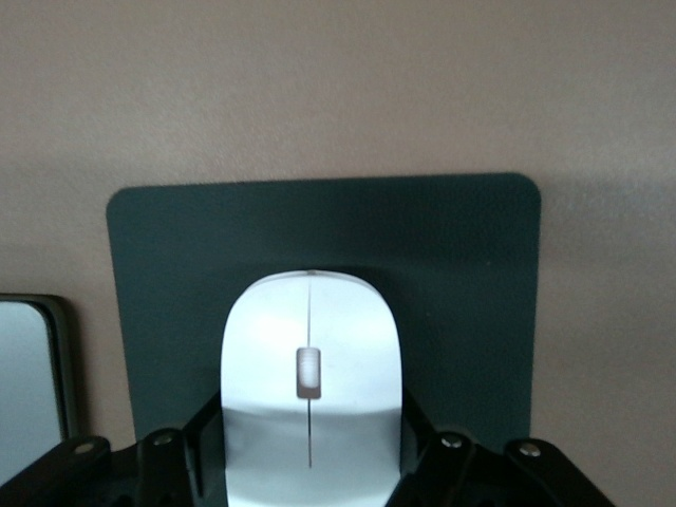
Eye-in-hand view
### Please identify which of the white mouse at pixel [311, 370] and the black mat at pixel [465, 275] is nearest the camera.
The white mouse.

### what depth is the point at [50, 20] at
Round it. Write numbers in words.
Fifteen centimetres.

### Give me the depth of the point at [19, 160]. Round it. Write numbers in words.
Sixteen centimetres.

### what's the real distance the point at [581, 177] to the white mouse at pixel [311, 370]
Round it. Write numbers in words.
Twelve centimetres.

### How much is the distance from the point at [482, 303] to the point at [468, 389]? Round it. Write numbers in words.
Four centimetres.

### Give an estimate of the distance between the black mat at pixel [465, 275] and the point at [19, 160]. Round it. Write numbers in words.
Eighteen centimetres.

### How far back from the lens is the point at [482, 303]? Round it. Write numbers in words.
Sixteen centimetres.

